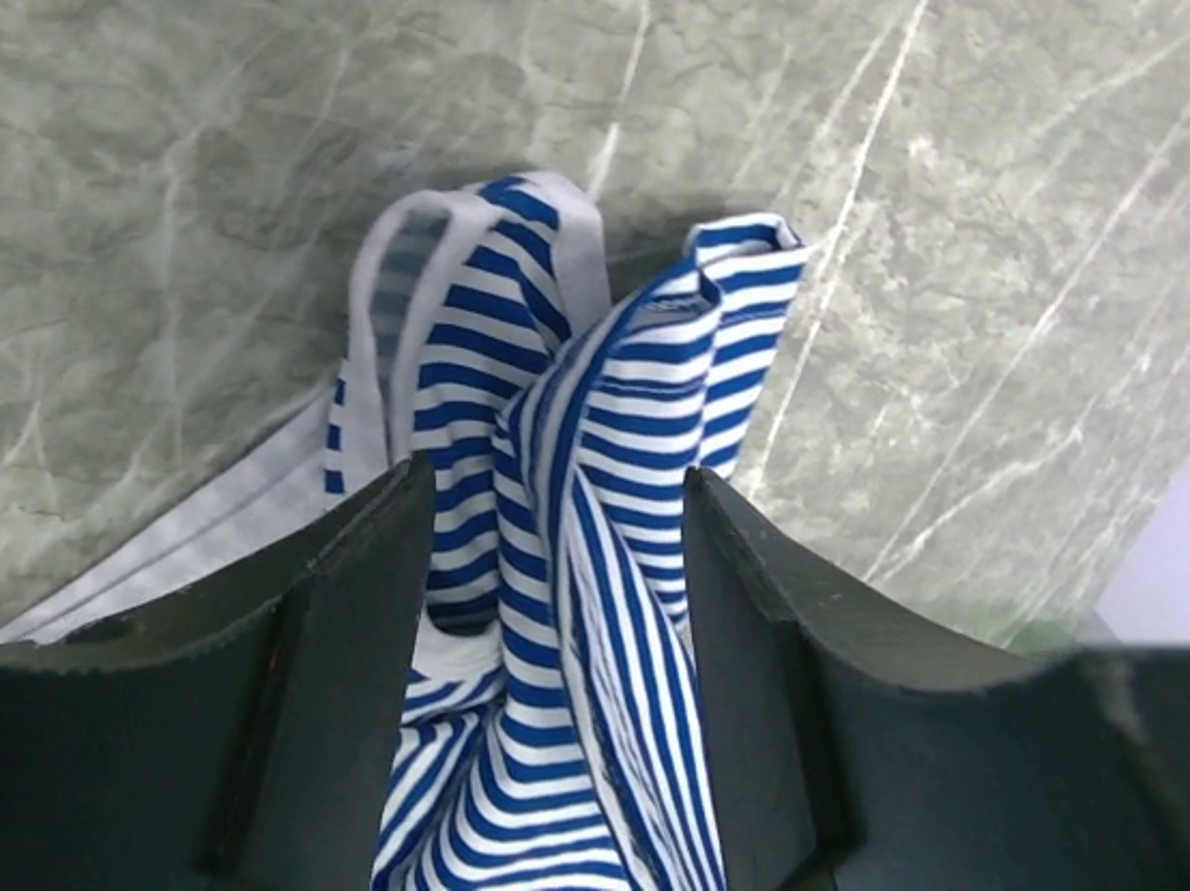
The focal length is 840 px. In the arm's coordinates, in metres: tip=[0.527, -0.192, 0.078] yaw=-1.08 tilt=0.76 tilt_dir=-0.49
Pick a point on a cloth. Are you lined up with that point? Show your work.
Cloth: pixel (561, 409)
Where the gripper would land if lowered straight down: (442, 390)
Offset right in the picture ≈ 0.013 m
Offset up in the picture ≈ 0.003 m
Picture right, in the arm's axes = (cos(yaw), sin(yaw)) = (cos(-1.08), sin(-1.08)) = (0.471, -0.882)
Picture up, in the arm's axes = (-sin(yaw), cos(yaw)) = (0.882, 0.471)
Move = offset right × picture right + offset up × picture up = 0.013 × (0.471, -0.882) + 0.003 × (0.882, 0.471) = (0.009, -0.010) m
Goal = tip + move = (0.527, -0.192) + (0.009, -0.010) = (0.536, -0.202) m
Length of the move = √(0.009² + (-0.010)²) = 0.013 m
Lined up (within 0.02 m)? 0.013 < 0.02, so yes
